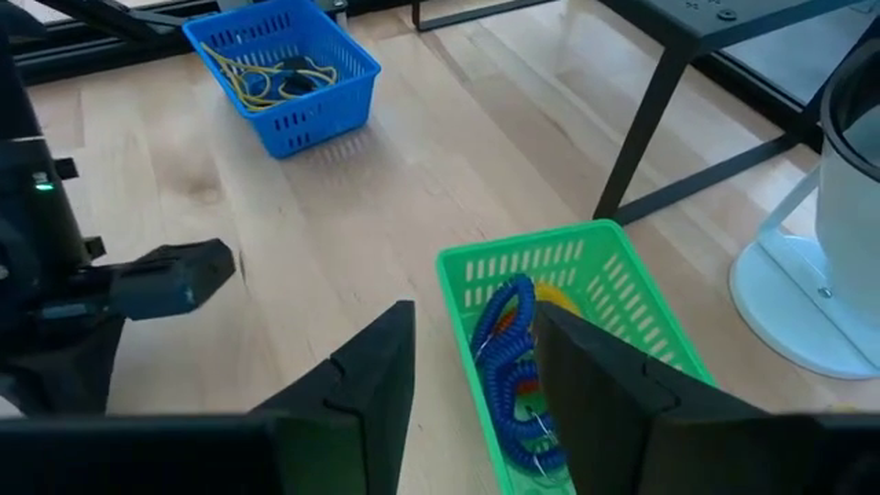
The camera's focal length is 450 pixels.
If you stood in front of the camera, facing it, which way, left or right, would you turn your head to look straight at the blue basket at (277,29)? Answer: right
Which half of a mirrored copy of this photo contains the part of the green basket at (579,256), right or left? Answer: left
